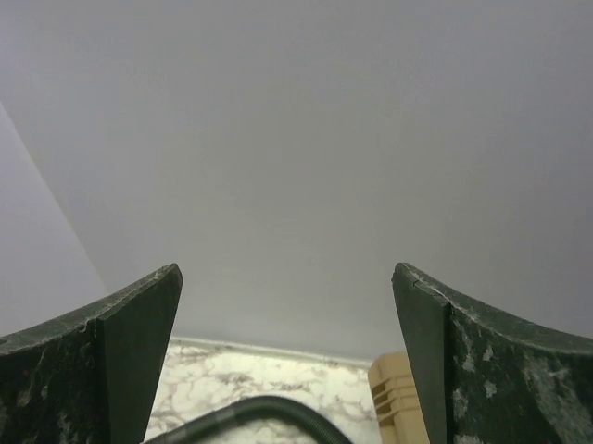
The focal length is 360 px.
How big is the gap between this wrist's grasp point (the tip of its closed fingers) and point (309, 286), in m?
0.679

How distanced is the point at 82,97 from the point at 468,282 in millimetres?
872

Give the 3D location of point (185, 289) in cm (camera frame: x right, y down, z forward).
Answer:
(-29.8, 16.9, 95.0)

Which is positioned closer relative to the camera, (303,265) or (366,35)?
(366,35)

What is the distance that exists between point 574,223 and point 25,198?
1134 mm

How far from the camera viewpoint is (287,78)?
23.89 inches

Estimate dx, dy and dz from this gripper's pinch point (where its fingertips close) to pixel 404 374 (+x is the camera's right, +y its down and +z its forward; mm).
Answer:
(165, 207, 398)

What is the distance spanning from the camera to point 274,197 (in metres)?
0.730

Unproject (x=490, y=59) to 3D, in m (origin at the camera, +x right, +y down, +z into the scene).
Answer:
(0.269, -0.232, 0.505)

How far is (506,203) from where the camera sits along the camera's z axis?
0.601 meters

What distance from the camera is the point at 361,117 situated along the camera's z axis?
0.602 meters

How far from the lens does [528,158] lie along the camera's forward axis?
0.556m

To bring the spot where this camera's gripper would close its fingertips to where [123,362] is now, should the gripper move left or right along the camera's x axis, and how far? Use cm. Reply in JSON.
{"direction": "left", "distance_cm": 4.4}

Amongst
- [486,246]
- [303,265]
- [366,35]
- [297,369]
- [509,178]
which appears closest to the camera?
[366,35]

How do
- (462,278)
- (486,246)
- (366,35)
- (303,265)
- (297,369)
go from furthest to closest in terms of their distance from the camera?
(297,369) → (303,265) → (462,278) → (486,246) → (366,35)

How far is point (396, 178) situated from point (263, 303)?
0.452m

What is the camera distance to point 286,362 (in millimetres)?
902

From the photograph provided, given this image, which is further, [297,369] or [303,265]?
[297,369]

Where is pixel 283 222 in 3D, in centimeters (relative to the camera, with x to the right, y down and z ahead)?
(-3.4, -0.5, 75.4)

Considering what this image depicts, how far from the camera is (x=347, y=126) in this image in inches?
24.22

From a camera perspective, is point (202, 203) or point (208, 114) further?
point (202, 203)

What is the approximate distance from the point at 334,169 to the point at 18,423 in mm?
623

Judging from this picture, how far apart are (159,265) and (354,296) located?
1.660 feet

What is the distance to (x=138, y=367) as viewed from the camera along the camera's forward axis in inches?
4.38

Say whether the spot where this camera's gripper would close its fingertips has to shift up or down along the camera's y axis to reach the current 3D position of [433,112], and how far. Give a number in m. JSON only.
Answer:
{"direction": "up", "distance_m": 0.195}

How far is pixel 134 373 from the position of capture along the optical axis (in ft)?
0.356

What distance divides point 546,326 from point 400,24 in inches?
23.93
